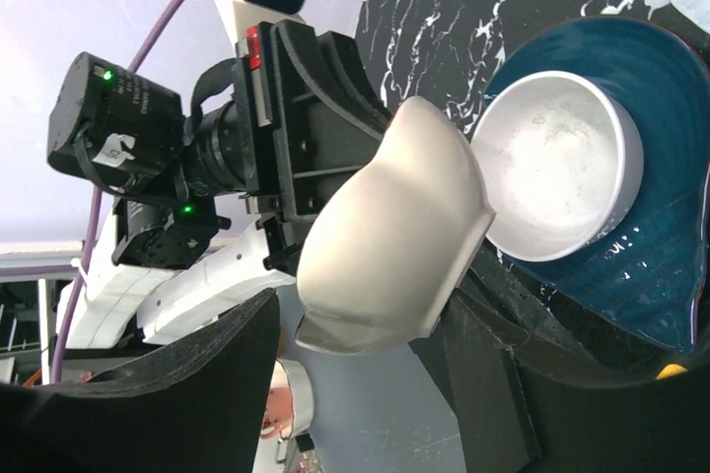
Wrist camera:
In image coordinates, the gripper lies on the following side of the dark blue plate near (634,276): left.
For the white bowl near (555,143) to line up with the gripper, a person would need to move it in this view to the left.
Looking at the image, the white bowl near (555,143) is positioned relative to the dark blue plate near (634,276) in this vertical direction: up.
